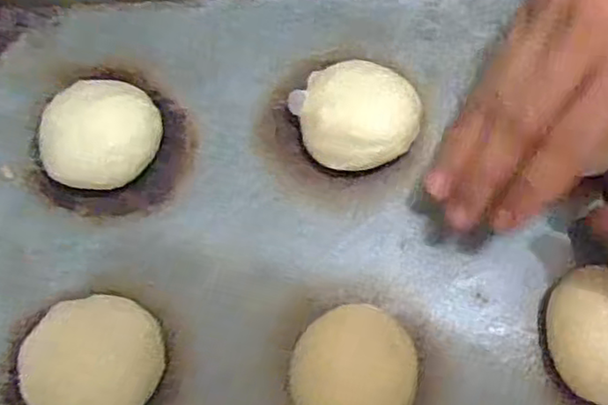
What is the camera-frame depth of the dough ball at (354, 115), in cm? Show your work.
Edge pixels: (287, 107), (422, 107)
Actual span across the line of sight ≈ 6.7 cm
Span in the image = 422 − 287 = 135 px
Focal length ≈ 670 px
Depth = focal length × actual span / span in the image = 670 × 6.7 / 135 = 33.3 cm
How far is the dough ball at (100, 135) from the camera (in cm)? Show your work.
Edge pixels: (37, 133), (163, 133)
Actual span across the line of sight ≈ 6.1 cm
Span in the image = 163 − 37 = 126 px
Depth = focal length × actual span / span in the image = 670 × 6.1 / 126 = 32.4 cm
